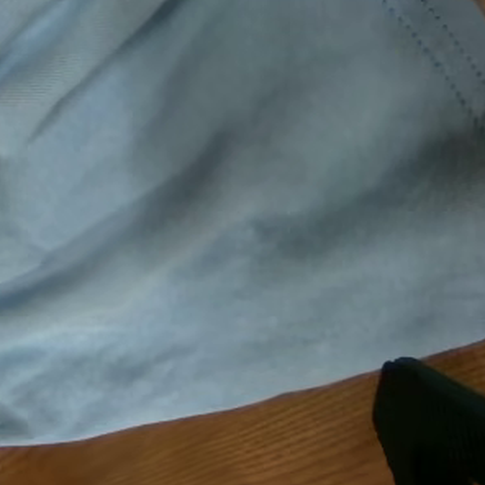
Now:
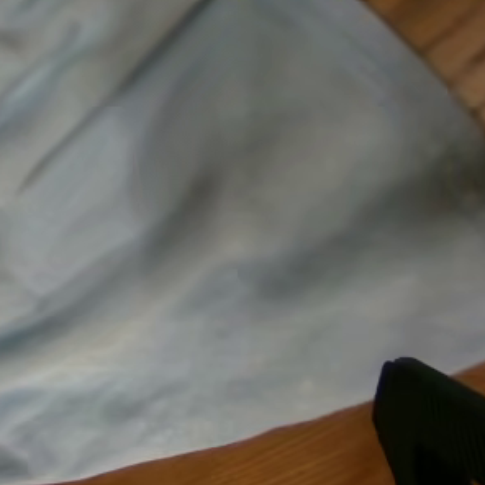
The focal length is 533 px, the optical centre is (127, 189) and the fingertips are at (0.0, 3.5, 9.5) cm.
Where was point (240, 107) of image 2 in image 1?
[270, 52]
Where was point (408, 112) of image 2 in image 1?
[454, 62]
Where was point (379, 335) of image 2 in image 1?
[401, 299]
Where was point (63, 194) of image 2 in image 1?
[76, 143]
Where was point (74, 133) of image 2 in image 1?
[92, 76]
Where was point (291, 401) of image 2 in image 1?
[304, 365]
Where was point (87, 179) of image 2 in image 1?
[103, 127]
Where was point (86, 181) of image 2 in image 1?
[101, 129]
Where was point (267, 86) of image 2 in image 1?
[301, 30]
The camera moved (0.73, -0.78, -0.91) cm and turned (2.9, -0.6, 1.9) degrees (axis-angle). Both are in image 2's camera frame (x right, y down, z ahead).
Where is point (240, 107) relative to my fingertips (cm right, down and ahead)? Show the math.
In image 1: (270, 52)
Lens distortion: small
With the camera's turn undone = (270, 52) rotated by (-2.9, 0.6, -1.9) degrees = (270, 75)
Parallax in y = 75 − 107 = -32 px
Pixels from centre = 75 − 189 = -114 px
Depth = (focal length × move down − pixels from centre × move ahead) / parallax = (533 × (-0.78) − (-114) × (-0.91)) / (-32) = (-415.74 − 103.74) / (-32) = -519.48 / (-32) = 16.2 cm
Right of the camera = (x − centre x) × depth / focal length = (240 − 127) × 16.2 / 533 = 3.4 cm
Down from the camera = (y − centre y) × depth / focal length = (107 − 189) × 16.2 / 533 = -2.5 cm
Offset = (right, down, depth) − fingertips = (3.4, -2.5, 16.2) − (0.0, 3.5, 9.5) = (3.4, -6.0, 6.7) cm
Between the fingers? no
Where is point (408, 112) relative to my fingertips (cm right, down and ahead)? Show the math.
In image 1: (454, 62)
Lens distortion: small
With the camera's turn undone = (454, 62) rotated by (-2.9, 0.6, -1.9) degrees = (454, 79)
Parallax in x = 454 − 408 = 46 px
Pixels from centre = 454 − 127 = 327 px
Depth = (focal length × move right − pixels from centre × move ahead) / parallax = (533 × 0.73 − 327 × (-0.91)) / 46 = (389.09 − (-297.57)) / 46 = 686.66 / 46 = 14.9 cm
Right of the camera = (x − centre x) × depth / focal length = (408 − 127) × 14.9 / 533 = 7.9 cm
Down from the camera = (y − centre y) × depth / focal length = (112 − 189) × 14.9 / 533 = -2.2 cm
Offset = (right, down, depth) − fingertips = (7.9, -2.2, 14.9) − (0.0, 3.5, 9.5) = (7.9, -5.7, 5.4) cm
Between the fingers? no
